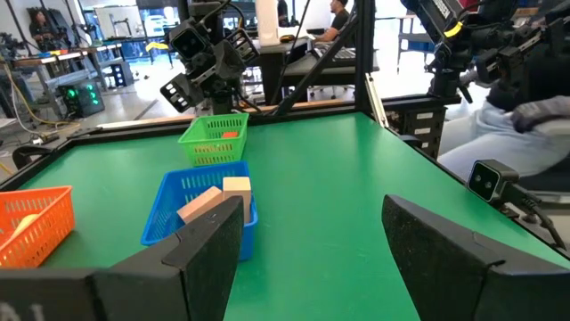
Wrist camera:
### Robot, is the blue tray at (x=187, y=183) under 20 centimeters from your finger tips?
nope

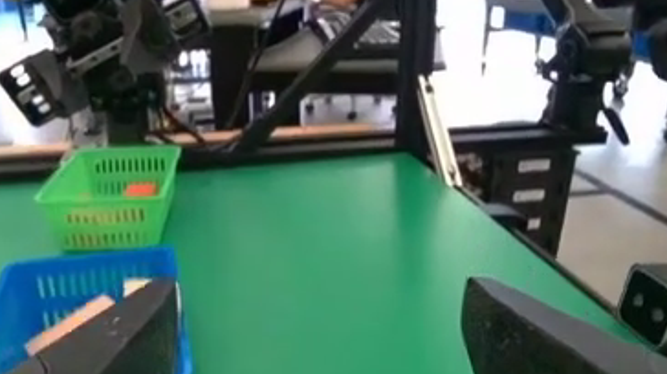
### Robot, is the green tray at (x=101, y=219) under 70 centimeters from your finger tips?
yep

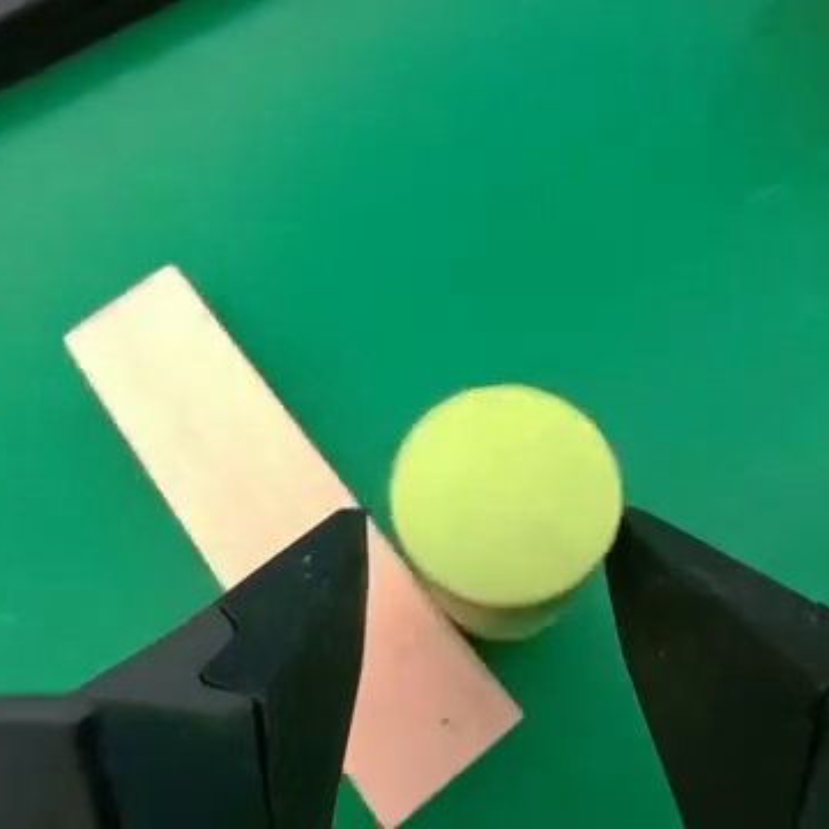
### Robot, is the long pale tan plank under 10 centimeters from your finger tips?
yep

